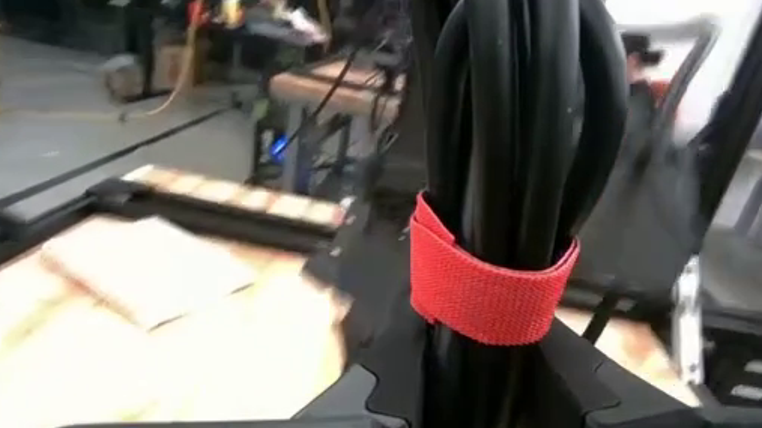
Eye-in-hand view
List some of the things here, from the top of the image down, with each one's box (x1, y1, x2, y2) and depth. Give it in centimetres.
cardboard box: [153, 41, 209, 90], 408.3 cm
wooden workbench: [269, 60, 404, 194], 173.6 cm
flat beige square: [41, 218, 256, 329], 49.4 cm

